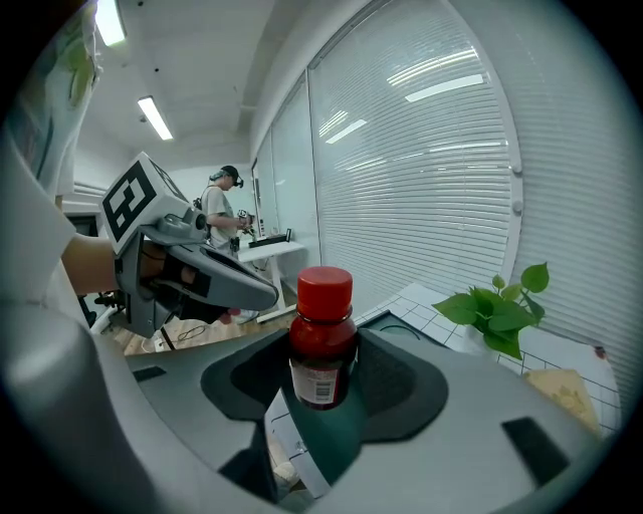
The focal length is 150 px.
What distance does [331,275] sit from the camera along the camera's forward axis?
0.275 ft

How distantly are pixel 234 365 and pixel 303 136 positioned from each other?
155.7cm

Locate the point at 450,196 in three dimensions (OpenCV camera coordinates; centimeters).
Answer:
(44.4, -20.6, 41.4)

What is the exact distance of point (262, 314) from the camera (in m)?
1.624

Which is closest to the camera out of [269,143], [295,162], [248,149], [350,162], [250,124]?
[350,162]

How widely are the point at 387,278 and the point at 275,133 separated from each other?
2.271 meters

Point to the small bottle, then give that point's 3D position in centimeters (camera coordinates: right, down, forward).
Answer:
(323, 351), at (0.0, 5.4, 7.7)

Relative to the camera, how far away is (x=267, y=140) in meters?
2.049

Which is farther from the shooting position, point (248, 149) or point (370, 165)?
point (248, 149)

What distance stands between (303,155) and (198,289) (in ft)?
4.673

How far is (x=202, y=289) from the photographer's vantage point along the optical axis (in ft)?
0.351

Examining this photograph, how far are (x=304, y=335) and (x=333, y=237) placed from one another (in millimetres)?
1013

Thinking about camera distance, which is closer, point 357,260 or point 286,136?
point 357,260

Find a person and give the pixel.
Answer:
[223,206]

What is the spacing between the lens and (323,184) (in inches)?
41.49

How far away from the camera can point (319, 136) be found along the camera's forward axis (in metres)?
0.954

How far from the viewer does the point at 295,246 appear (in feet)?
5.041

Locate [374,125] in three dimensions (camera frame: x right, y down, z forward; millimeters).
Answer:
(251, -633, 585)

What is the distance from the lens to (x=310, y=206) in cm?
125.7
